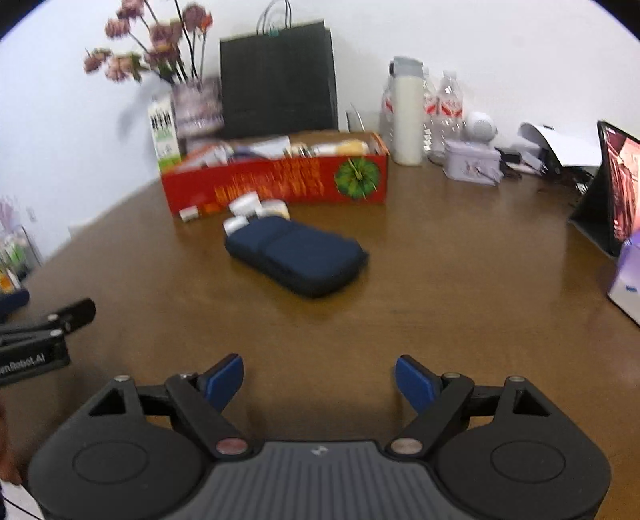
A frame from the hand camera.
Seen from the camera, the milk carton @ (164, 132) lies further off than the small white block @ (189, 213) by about 0.233 metres.
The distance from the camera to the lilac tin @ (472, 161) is 0.452 metres.
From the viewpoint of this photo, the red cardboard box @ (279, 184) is 0.372 metres away.
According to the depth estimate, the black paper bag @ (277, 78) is 0.513 metres from the camera.
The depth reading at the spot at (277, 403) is 0.160 metres.
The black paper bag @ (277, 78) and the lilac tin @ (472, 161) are 0.429 metres apart.
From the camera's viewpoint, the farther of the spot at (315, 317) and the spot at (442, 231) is the spot at (442, 231).
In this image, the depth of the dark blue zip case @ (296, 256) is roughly 0.236 metres.
